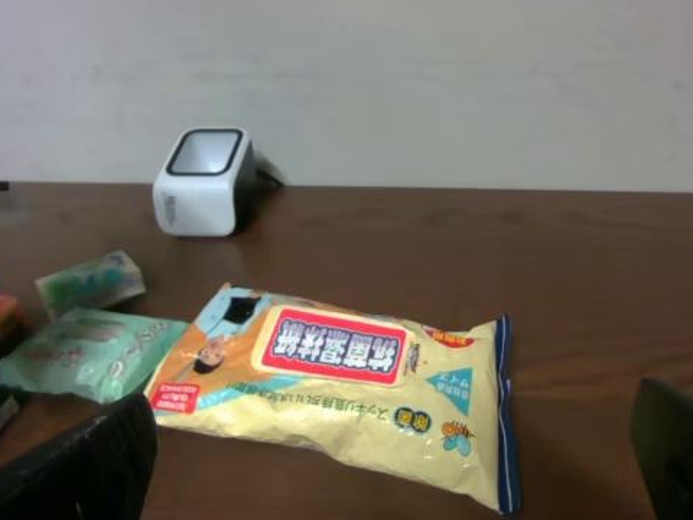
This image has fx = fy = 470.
How far must the arm move sideways so the gripper is aligned with the small teal pack at (91, 356)? Use inches. Close to 7.5 in to the left.
You're trying to reach the yellow bag at (290, 370). Move left or right? The answer is left.
Tell me whether the jaws would still fall short of the small teal pack at (91, 356) once pushed 3 in along their axis. Answer yes or no. Yes.
